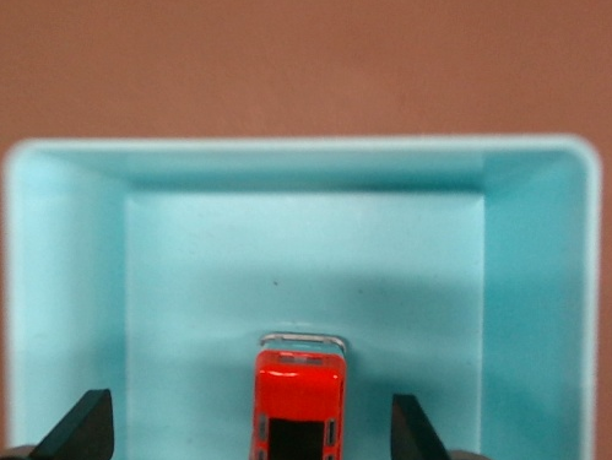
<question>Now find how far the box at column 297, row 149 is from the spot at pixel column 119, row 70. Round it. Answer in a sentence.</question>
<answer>As the crow flies, the spot at pixel column 119, row 70 to the box at column 297, row 149 is 6in.</answer>
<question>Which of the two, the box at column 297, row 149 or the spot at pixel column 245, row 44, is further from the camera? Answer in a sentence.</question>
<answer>Seen from the camera, of the box at column 297, row 149 and the spot at pixel column 245, row 44 the further one is the spot at pixel column 245, row 44.</answer>
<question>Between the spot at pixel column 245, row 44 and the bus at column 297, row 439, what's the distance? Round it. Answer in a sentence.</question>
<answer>From the spot at pixel column 245, row 44 to the bus at column 297, row 439 it is 9in.</answer>
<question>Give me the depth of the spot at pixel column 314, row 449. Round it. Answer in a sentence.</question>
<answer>The estimated depth of the spot at pixel column 314, row 449 from the camera is 9in.</answer>
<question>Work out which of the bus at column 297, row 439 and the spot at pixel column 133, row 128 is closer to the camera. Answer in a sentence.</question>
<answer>Comparing the bus at column 297, row 439 with the spot at pixel column 133, row 128, the nearer to the camera is the bus at column 297, row 439.</answer>
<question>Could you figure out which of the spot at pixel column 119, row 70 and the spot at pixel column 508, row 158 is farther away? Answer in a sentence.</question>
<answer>Between the spot at pixel column 119, row 70 and the spot at pixel column 508, row 158, the one lying at greater depth is the spot at pixel column 119, row 70.</answer>
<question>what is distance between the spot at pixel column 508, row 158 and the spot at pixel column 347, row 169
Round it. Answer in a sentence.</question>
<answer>Measured in 3D, the distance from the spot at pixel column 508, row 158 to the spot at pixel column 347, row 169 is 3in.</answer>
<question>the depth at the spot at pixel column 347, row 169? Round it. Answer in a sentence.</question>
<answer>The spot at pixel column 347, row 169 has a depth from the camera of 10in.</answer>
